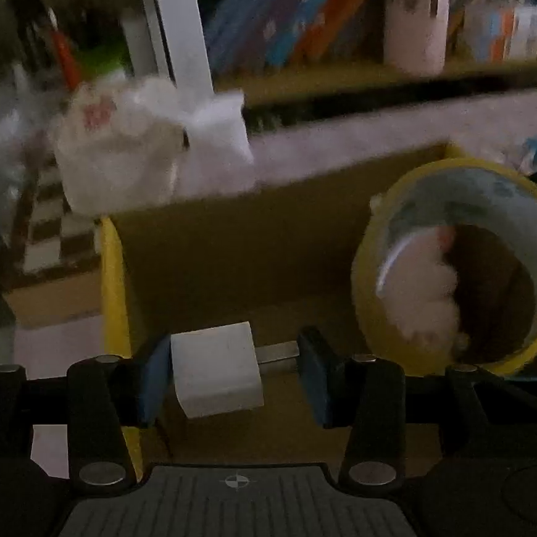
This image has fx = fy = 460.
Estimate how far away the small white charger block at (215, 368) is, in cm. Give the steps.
Real span ~ 2.8 cm
Endpoints: (208, 328), (223, 412)
Apparent span = sqrt((223 - 208)**2 + (412 - 328)**2) = 85 px
Depth = focal length * real span / apparent span = 460 * 2.8 / 85 = 15.2 cm
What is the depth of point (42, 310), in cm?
34.9
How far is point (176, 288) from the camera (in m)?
0.32
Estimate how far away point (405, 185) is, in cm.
17.0
